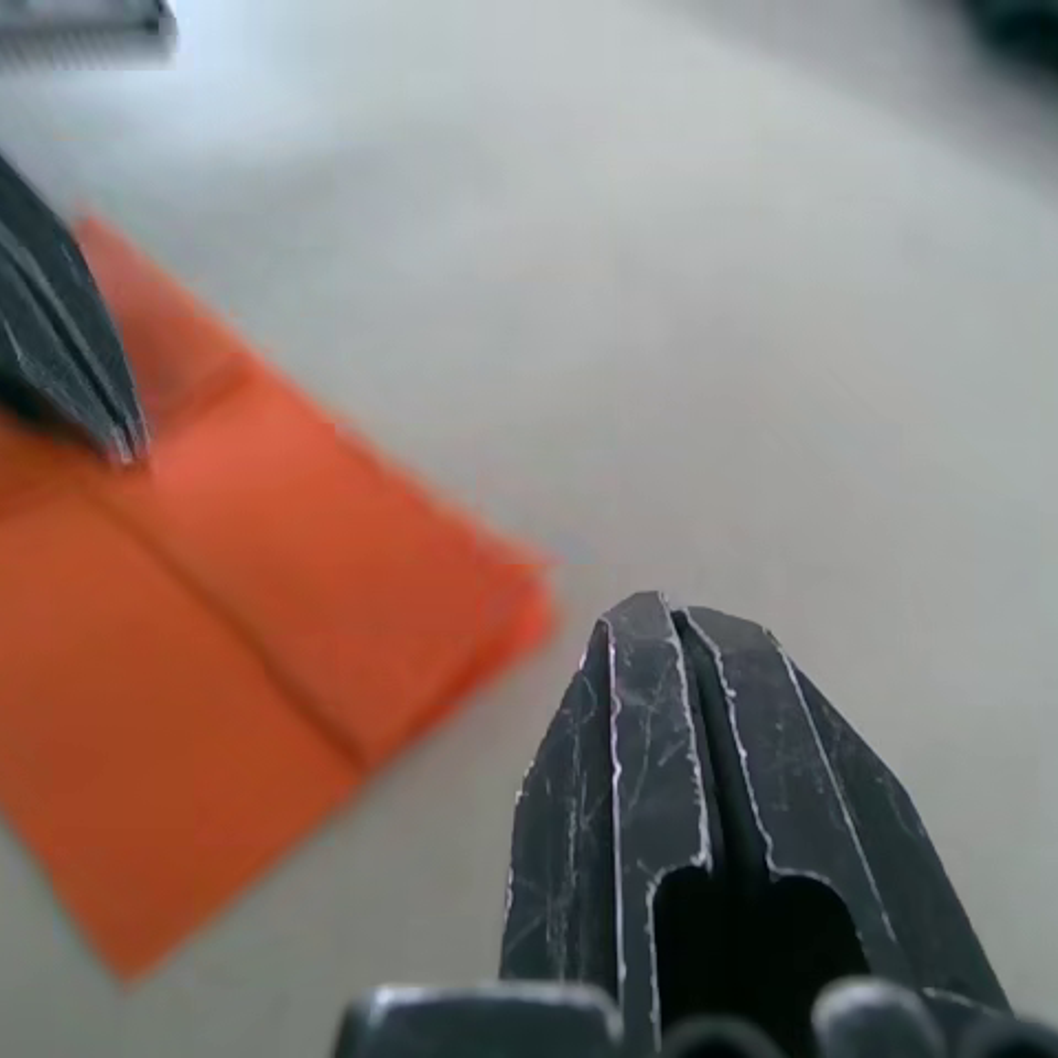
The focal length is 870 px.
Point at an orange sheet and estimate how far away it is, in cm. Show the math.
Position in the image: (173, 655)
Edge pixels: (9, 822), (324, 417)
Span in pixels = √((324 − 9)² + (822 − 417)²) = 513 px
True span ≈ 8.6 cm
Depth = focal length × true span ÷ span in pixels = 870 × 8.6 ÷ 513 = 14.6 cm
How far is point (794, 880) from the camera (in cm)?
5.8
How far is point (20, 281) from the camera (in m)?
0.161
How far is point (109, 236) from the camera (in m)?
0.202
